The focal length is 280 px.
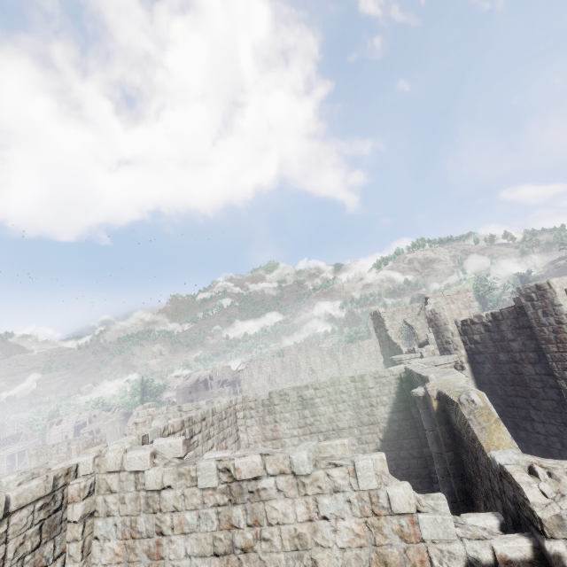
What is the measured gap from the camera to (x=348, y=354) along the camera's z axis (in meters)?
51.1

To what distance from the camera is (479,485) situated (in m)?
7.26

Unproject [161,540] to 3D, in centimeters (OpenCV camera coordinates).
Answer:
(-248, 524, 577)

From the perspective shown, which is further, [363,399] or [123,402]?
[123,402]

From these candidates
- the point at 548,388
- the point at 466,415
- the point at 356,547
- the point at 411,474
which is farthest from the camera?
the point at 411,474

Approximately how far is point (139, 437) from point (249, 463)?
4.59m

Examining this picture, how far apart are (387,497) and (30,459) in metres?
39.4

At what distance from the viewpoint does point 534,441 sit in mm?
11938

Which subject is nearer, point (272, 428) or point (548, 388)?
point (548, 388)

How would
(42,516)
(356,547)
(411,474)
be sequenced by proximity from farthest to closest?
(411,474), (42,516), (356,547)

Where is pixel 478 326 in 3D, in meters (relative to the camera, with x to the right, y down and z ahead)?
(9.46, 2.08, 13.73)

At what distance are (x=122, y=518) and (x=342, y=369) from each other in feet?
158

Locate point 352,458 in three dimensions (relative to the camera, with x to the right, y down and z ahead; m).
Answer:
(1.36, 3.46, 5.60)

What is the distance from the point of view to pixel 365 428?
13.9 m

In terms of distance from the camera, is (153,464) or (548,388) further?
(548,388)

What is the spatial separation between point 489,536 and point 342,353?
48727mm

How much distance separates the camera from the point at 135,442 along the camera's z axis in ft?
26.8

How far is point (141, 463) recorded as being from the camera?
6.14m

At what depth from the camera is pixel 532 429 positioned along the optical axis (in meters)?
12.0

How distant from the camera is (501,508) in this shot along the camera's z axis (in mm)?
6219

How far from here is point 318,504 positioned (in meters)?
5.28

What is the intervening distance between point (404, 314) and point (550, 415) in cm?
1617

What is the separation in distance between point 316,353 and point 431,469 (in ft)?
134
